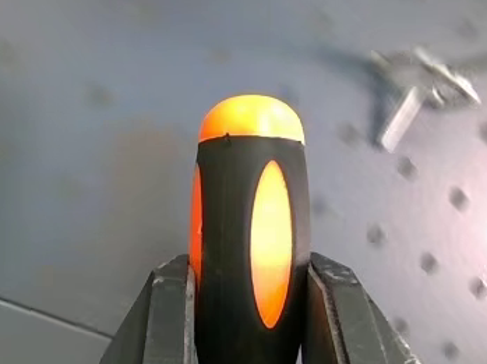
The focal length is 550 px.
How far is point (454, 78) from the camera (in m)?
0.18
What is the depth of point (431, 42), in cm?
18.5
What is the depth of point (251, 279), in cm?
11.1
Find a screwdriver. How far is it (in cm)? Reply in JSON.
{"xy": [247, 253], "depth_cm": 11.1}
